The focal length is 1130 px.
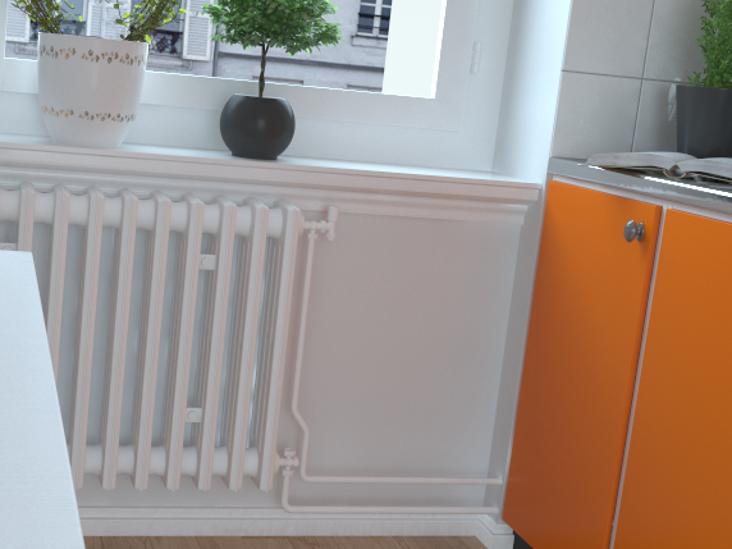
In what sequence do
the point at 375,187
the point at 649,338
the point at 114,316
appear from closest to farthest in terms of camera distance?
the point at 649,338 → the point at 114,316 → the point at 375,187

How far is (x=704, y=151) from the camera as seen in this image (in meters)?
2.28

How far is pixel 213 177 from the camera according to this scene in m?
2.23

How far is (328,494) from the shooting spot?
8.16 feet

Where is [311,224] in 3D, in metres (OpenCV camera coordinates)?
(-0.11, -0.10, 2.27)

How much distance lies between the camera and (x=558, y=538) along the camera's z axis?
229 cm

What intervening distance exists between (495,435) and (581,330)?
430 mm

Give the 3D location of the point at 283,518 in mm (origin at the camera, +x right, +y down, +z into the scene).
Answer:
(-178, 527, 2448)

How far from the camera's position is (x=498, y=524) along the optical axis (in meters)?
2.53

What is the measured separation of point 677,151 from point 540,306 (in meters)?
0.41

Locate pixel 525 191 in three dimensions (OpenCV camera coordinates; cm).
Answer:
(33, -18, 243)

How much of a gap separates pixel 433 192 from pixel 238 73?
49 centimetres

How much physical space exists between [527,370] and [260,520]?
0.65 metres

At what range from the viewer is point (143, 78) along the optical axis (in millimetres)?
2205

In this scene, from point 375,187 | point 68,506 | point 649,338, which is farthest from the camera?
point 375,187

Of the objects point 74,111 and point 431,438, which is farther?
point 431,438

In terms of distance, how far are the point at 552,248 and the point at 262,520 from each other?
2.74 feet

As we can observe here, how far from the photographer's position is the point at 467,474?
102 inches

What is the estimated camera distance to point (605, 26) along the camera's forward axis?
2380 millimetres

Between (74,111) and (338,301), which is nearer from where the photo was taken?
(74,111)

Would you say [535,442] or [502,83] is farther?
[502,83]

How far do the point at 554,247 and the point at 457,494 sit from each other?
0.62m

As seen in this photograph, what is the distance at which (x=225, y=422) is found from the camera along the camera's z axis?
2.33 meters
